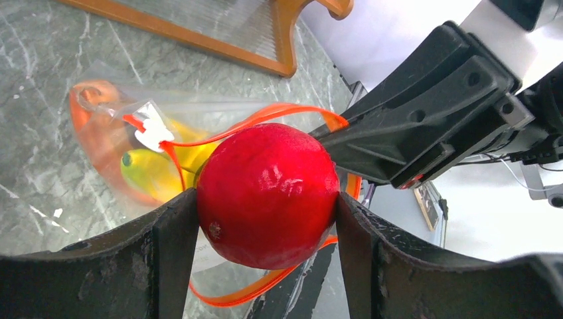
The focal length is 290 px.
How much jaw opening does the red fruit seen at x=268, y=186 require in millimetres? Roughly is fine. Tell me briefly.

I'd say 62mm.

